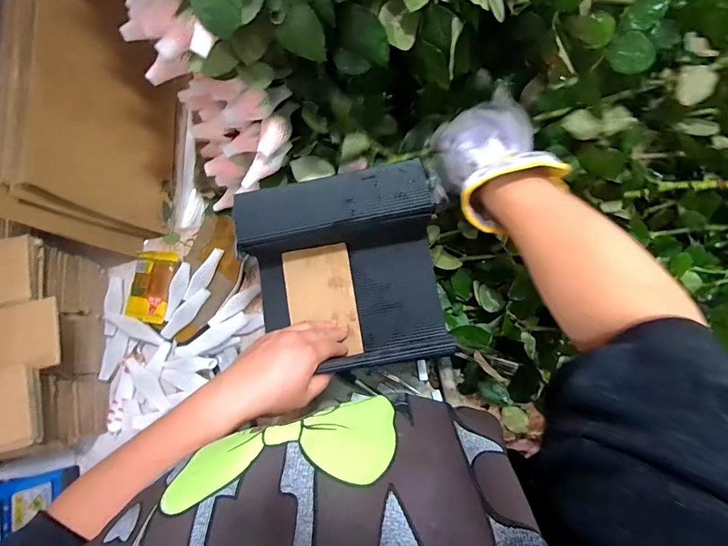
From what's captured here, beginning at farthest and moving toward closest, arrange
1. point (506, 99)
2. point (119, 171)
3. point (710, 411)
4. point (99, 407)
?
1. point (99, 407)
2. point (119, 171)
3. point (506, 99)
4. point (710, 411)

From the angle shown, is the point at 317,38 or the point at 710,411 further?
the point at 317,38

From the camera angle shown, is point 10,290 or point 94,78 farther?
point 94,78

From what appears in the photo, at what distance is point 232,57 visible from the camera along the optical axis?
1.298 ft

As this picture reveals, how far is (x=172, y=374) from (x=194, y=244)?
0.665 ft

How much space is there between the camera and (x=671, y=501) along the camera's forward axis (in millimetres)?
169

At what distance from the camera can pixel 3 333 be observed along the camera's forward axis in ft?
1.486

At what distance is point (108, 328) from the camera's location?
0.601m

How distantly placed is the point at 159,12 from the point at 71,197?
0.786 feet

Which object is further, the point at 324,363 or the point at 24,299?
the point at 24,299

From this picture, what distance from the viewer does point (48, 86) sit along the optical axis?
52.4cm

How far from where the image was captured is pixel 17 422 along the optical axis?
1.361 ft

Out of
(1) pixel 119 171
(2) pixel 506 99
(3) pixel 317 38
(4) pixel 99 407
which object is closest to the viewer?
(3) pixel 317 38

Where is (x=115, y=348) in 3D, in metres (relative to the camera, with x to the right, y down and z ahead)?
(-0.377, 0.115, 0.598)

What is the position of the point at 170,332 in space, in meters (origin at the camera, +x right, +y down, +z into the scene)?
(-0.292, 0.089, 0.591)

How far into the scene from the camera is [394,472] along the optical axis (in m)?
0.222

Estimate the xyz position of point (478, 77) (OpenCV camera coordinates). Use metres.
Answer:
(0.136, -0.231, 0.464)

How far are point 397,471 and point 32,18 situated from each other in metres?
0.701

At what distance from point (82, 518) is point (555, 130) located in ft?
2.002

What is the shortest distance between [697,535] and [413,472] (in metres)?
0.124

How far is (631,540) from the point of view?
163 millimetres

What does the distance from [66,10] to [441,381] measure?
735 mm

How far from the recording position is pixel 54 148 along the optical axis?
1.396 feet
